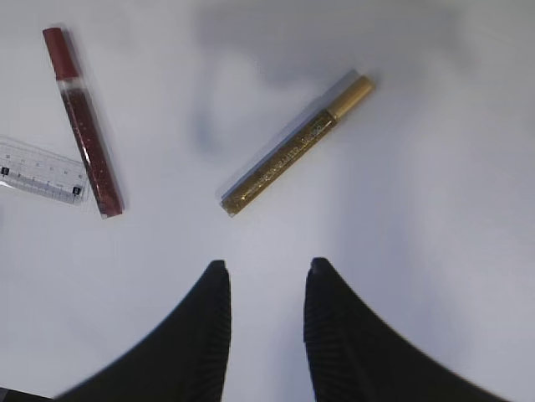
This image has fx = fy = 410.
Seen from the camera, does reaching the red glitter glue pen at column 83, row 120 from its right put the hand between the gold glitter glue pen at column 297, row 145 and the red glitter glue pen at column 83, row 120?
yes

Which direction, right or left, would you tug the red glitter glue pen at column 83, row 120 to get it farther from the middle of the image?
left

